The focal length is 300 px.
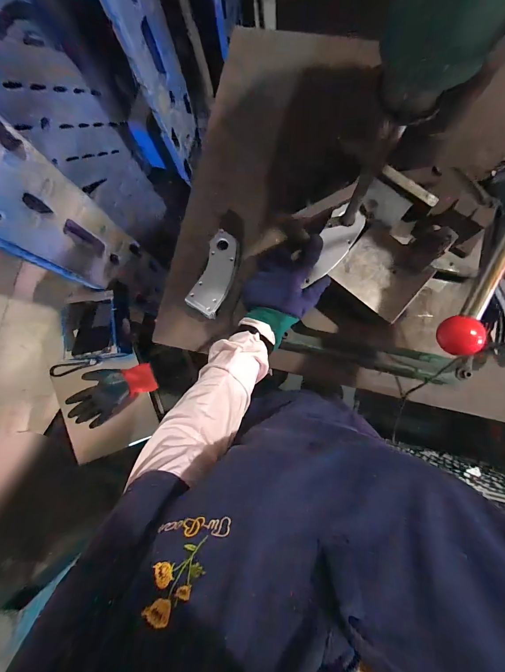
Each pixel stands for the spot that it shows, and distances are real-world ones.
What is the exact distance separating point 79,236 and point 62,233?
48 mm

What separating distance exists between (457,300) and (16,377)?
0.963 metres

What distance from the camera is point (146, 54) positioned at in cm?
60.0

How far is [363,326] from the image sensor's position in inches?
22.91

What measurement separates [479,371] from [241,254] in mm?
552

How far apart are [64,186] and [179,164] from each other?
44.7cm

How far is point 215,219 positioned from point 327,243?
26.1 cm

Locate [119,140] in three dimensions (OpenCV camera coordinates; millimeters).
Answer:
(-336, -496, 756)

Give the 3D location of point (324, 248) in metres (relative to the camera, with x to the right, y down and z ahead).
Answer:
(0.118, -0.144, 0.491)

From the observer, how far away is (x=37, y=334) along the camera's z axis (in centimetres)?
74.6

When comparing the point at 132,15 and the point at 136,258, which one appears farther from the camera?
the point at 136,258

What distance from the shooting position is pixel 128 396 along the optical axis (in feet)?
2.346

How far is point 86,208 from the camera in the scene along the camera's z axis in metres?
0.569

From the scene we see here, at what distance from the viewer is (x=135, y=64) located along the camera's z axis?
23.19 inches

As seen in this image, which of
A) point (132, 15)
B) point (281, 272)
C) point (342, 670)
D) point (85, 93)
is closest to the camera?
point (342, 670)

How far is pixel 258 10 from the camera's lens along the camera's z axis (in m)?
1.056

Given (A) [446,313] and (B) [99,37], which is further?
(B) [99,37]

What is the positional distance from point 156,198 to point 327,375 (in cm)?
76.5

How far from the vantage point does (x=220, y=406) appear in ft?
1.204

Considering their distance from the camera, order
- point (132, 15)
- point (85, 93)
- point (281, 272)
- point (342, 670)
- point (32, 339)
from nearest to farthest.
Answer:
point (342, 670)
point (281, 272)
point (132, 15)
point (85, 93)
point (32, 339)

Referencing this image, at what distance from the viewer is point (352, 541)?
19.8 cm

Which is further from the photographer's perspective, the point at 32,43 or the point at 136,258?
the point at 136,258

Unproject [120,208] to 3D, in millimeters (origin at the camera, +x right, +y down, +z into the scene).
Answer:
(-359, -348, 813)
